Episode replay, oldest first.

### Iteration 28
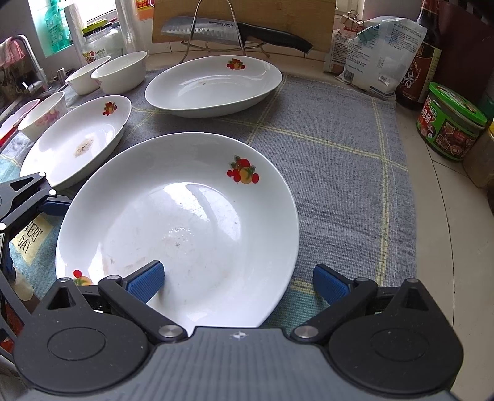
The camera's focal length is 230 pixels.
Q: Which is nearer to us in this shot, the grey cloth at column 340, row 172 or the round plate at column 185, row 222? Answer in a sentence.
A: The round plate is nearer the lens.

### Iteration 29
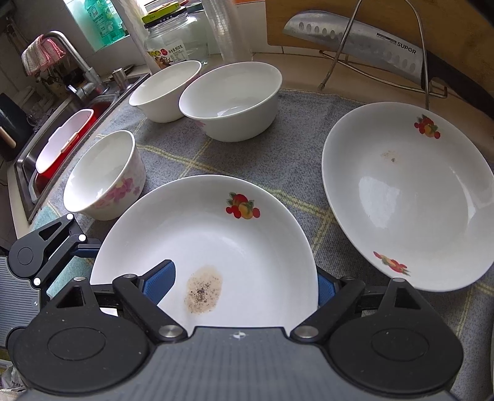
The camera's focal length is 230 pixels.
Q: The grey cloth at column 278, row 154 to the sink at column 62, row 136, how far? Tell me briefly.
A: Close to 600 mm.
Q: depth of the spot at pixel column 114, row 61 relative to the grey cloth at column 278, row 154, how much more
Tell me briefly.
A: About 330 mm.
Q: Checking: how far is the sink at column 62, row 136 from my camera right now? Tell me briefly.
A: About 465 mm from the camera.
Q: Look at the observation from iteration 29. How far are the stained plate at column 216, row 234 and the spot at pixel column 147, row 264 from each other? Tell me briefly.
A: About 59 mm apart.
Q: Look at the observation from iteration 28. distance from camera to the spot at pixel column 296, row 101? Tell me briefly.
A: 272 mm, roughly.
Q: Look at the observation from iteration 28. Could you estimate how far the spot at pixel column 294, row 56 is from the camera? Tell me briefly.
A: Somewhere near 390 mm.
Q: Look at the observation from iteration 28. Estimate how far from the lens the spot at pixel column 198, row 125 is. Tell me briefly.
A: Somewhere near 250 mm.
